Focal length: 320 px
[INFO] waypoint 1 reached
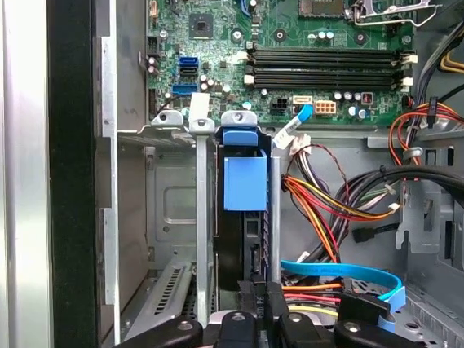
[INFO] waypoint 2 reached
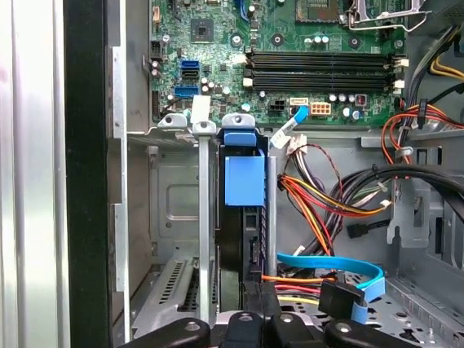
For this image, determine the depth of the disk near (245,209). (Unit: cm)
About 17.5 cm
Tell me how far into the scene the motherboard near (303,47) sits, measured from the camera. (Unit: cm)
About 30.6 cm
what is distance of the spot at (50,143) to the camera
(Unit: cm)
About 32.5 cm
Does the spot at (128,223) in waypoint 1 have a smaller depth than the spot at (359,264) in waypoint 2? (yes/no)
No
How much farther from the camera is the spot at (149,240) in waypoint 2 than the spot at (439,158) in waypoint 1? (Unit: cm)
4.9 cm
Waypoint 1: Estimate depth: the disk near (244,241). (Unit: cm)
About 16.2 cm
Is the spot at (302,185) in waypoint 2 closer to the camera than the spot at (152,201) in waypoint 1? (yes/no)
Yes
